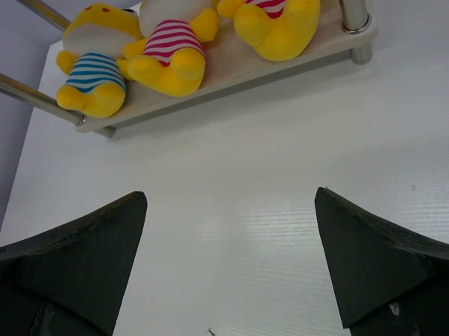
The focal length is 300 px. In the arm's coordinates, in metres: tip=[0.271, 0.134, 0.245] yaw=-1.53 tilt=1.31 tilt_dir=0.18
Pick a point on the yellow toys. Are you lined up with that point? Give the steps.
Yellow toys: pixel (167, 49)
Where the gripper would land if it went straight down: (330, 244)
Error right in the image ≈ -0.134 m
Error up in the image ≈ 0.224 m
Image right, in the arm's axes = (cos(yaw), sin(yaw)) = (cos(-1.53), sin(-1.53)) = (0.041, -0.999)
Image up, in the arm's axes = (-sin(yaw), cos(yaw)) = (0.999, 0.041)
Move = error right × image right + error up × image up = -0.134 × (0.041, -0.999) + 0.224 × (0.999, 0.041) = (0.218, 0.143) m
Target = tip + move = (0.271, 0.134) + (0.218, 0.143) = (0.489, 0.277) m
Distance to move = √(0.218² + 0.143²) = 0.261 m
Lined up (within 0.02 m)? 0.261 ≥ 0.02, so no
